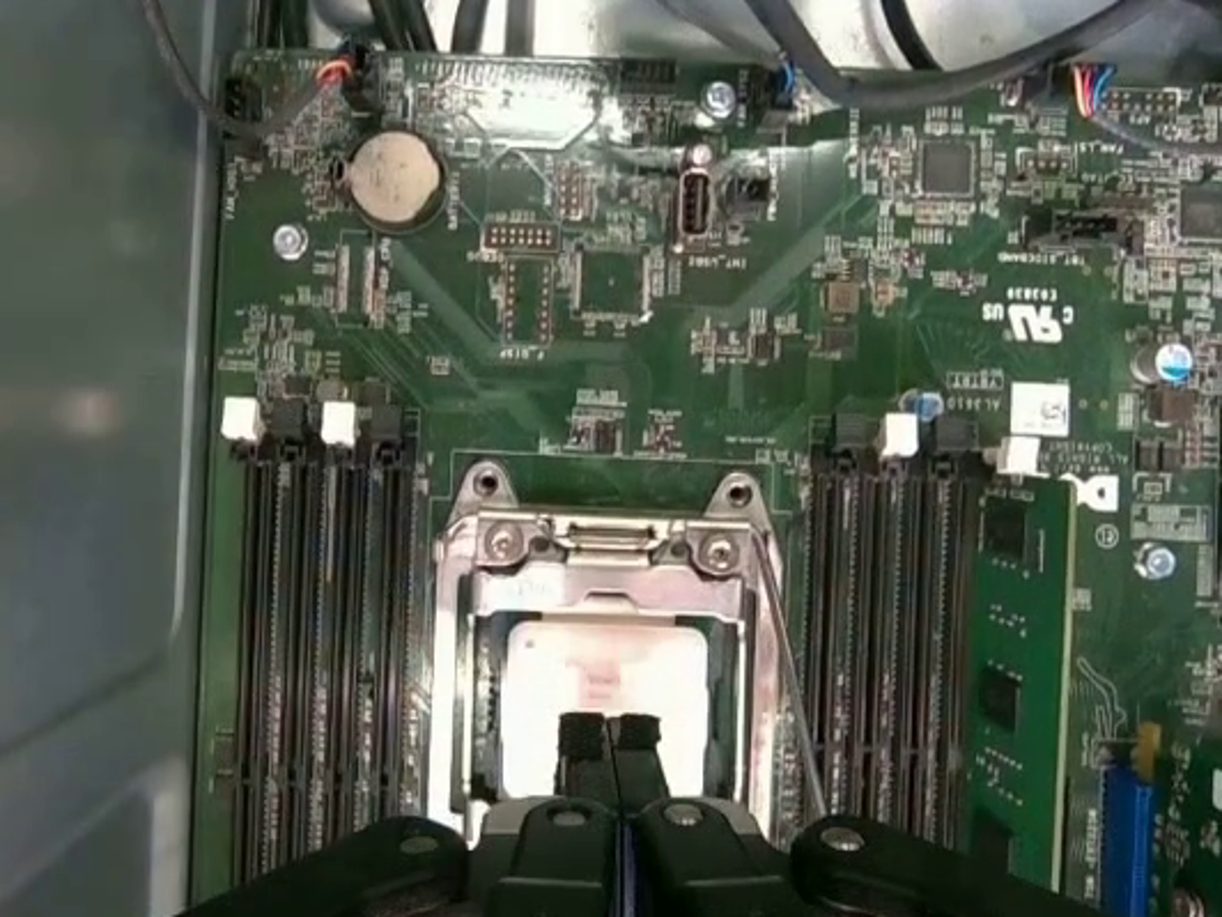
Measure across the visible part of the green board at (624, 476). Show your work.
True span ≈ 22.4 cm
Edge pixels: (211, 475), (1219, 478)
Apparent span = √((1219 - 211)² + (478 - 475)²) = 1008 px
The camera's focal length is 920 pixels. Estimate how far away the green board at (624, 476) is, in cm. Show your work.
Distance from the camera = focal length · true span / apparent span = 920 · 22.4 / 1008 = 20.4 cm
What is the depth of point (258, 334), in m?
0.204
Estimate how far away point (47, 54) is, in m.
0.140
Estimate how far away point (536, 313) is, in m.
0.203
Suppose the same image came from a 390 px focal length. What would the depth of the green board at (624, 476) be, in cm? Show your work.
Distance from the camera = focal length · true span / apparent span = 390 · 22.4 / 1008 = 8.7 cm
